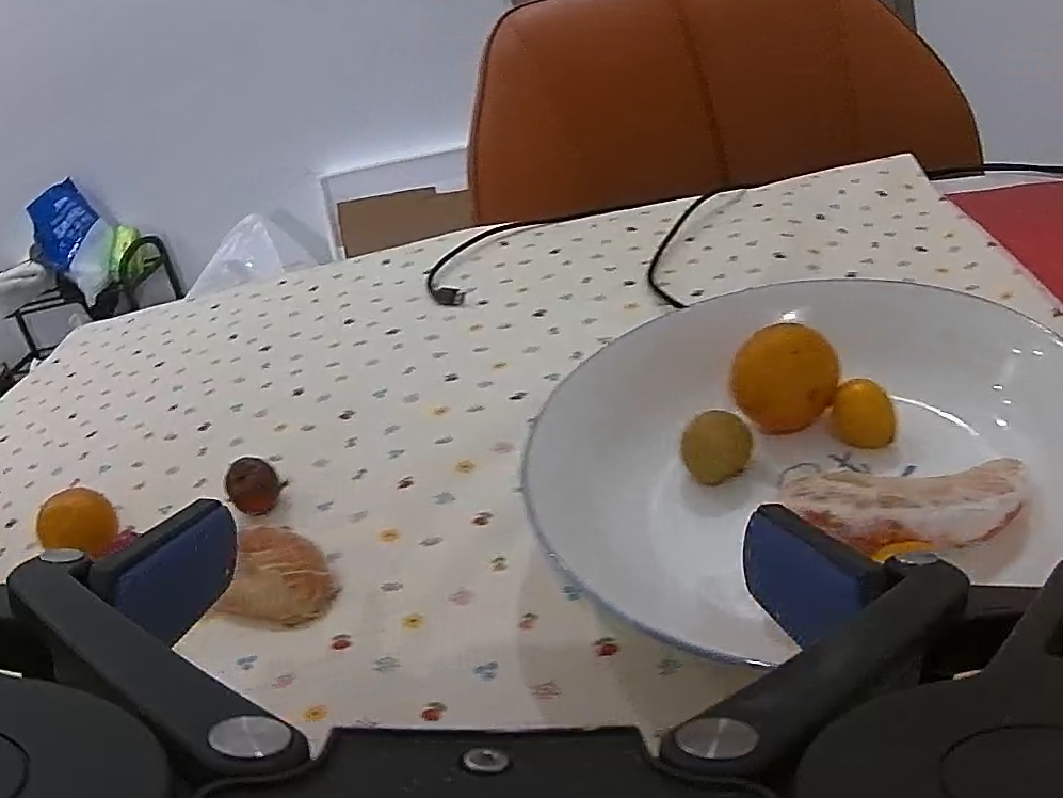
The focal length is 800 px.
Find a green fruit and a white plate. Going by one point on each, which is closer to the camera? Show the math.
Green fruit: at (717, 448), depth ≈ 27.1 cm
White plate: at (1040, 361), depth ≈ 24.4 cm
Depths: 24.4 < 27.1
Answer: white plate
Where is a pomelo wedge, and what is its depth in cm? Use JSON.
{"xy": [917, 515], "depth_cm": 20.7}
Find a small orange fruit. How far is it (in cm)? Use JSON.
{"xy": [864, 411], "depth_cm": 26.6}
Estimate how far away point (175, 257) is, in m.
1.966
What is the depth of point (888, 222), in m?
0.456
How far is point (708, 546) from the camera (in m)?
0.253
